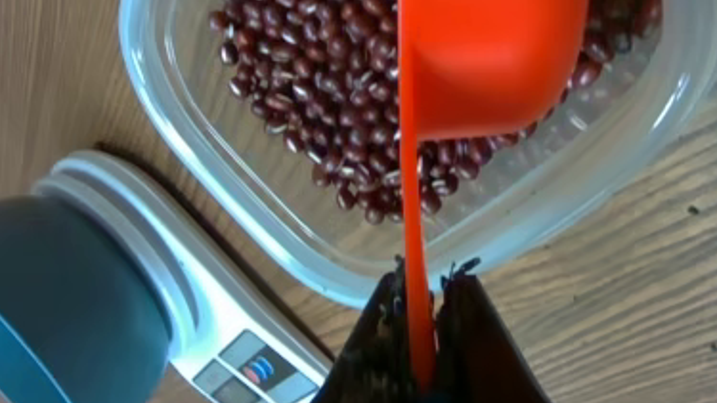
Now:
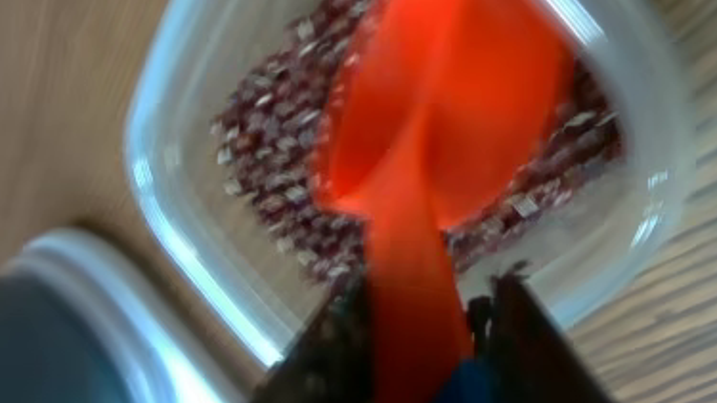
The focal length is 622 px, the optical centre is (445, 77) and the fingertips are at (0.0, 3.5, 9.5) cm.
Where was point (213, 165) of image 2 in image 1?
[214, 67]
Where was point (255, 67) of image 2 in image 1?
out of view
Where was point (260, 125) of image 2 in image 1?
[260, 21]
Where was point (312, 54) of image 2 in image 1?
out of view
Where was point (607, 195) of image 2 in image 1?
[635, 73]
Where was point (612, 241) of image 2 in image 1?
[627, 131]
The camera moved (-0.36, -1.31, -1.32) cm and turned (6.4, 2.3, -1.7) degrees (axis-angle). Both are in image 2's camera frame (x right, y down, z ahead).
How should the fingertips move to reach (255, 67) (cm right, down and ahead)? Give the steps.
Same point in image 1: out of view, so can't triangulate
Depth by eye ~ 19.3 cm
Right of the camera = (x - centre x) * depth / focal length = (255 - 445) * 19.3 / 622 = -5.9 cm
Down from the camera = (y - centre y) * depth / focal length = (67 - 77) * 19.3 / 622 = -0.3 cm
From the fingertips = (right, down, depth) - fingertips = (-5.9, -0.3, 19.3) - (0.0, 3.5, 9.5) = (-5.9, -3.8, 9.8) cm
Is that point where the fingertips would close? no
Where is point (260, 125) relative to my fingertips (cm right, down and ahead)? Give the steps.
Same point in image 1: (260, 21)
Lens distortion: small
Corrected for the turn = (260, 21) rotated by (-6.4, -2.3, 1.7) degrees = (234, 84)
Parallax in y = 84 - 125 = -41 px
Pixels from centre = 84 - 77 = 7 px
Depth = (focal length * move down - pixels from centre * move ahead) / parallax = (622 * (-1.31) - 7 * (-1.32)) / (-41) = (-814.82 - (-9.24)) / (-41) = -805.58 / (-41) = 19.6 cm
Right of the camera = (x - centre x) * depth / focal length = (260 - 445) * 19.6 / 622 = -5.8 cm
Down from the camera = (y - centre y) * depth / focal length = (125 - 77) * 19.6 / 622 = 1.5 cm
From the fingertips = (right, down, depth) - fingertips = (-5.8, 1.5, 19.6) - (0.0, 3.5, 9.5) = (-5.8, -2.0, 10.1) cm
Is that point where the fingertips would close? no
